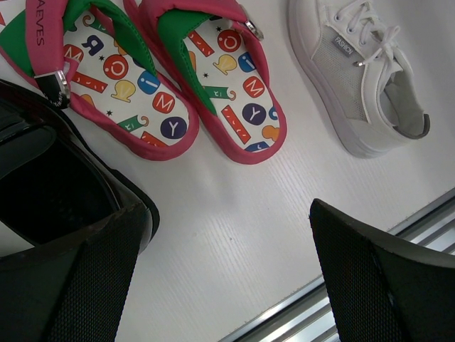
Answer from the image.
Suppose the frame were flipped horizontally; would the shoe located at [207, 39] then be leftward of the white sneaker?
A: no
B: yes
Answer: A
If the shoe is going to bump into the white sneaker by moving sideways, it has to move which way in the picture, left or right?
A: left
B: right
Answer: B
